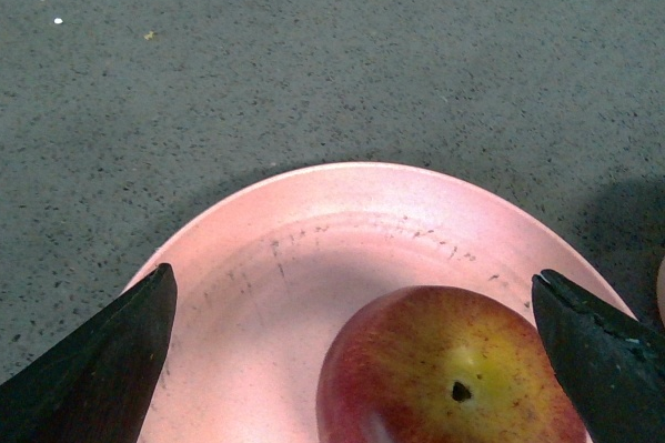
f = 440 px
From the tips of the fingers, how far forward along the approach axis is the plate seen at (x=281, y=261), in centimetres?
about 8.1 cm
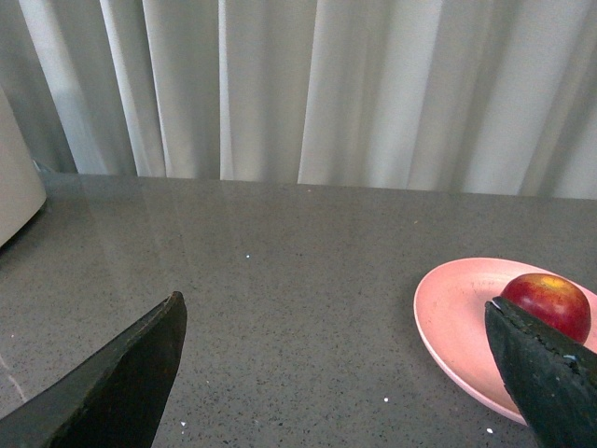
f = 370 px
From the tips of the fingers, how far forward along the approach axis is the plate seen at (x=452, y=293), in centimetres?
about 27.7 cm
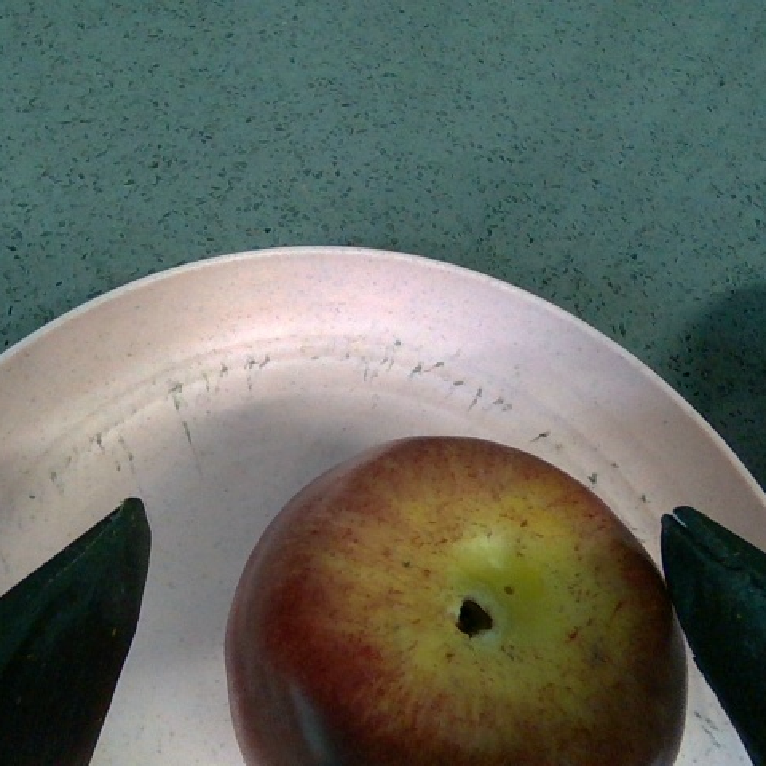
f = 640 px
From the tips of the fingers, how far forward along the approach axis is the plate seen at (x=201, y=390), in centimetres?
about 7.4 cm
